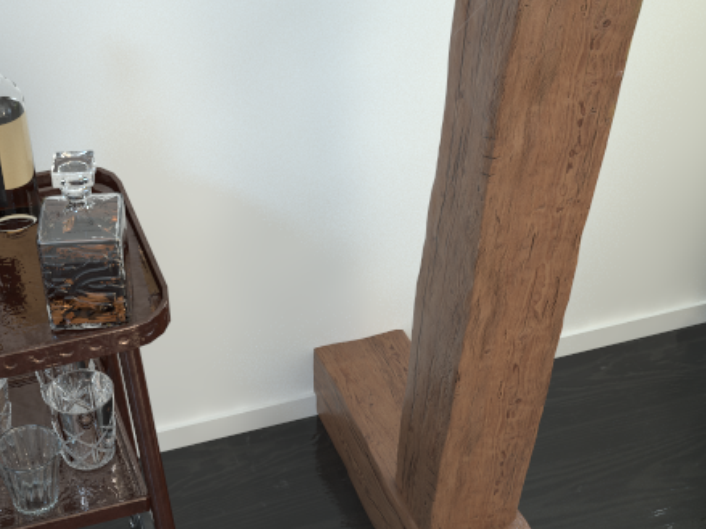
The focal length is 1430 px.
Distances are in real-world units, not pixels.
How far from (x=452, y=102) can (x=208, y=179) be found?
66 centimetres

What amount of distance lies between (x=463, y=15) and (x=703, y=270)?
134cm

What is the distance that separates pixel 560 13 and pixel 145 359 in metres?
1.17

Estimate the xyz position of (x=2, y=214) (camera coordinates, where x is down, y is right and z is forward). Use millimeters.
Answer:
(-67, -471, 1895)

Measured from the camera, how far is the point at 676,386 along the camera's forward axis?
9.01 ft

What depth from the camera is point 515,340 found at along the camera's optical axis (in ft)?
6.32

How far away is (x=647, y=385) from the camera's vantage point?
275 centimetres

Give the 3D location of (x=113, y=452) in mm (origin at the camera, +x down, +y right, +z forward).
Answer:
(266, -339, 1995)

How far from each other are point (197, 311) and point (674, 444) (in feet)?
2.95

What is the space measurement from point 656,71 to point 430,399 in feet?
2.66

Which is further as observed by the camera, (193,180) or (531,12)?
(193,180)

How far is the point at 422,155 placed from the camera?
244 centimetres

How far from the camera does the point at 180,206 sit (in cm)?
232

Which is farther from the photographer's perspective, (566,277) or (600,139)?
(566,277)

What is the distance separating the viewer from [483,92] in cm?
165

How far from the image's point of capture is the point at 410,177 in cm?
245

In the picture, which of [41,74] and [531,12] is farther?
[41,74]

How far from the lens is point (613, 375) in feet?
9.09

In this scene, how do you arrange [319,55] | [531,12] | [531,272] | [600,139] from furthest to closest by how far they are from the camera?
[319,55], [531,272], [600,139], [531,12]

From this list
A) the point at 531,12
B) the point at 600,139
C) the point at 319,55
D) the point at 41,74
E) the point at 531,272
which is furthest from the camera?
the point at 319,55

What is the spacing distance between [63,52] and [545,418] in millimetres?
1143

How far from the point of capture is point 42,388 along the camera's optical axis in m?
2.05

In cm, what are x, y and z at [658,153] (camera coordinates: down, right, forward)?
(-20, 55, 262)
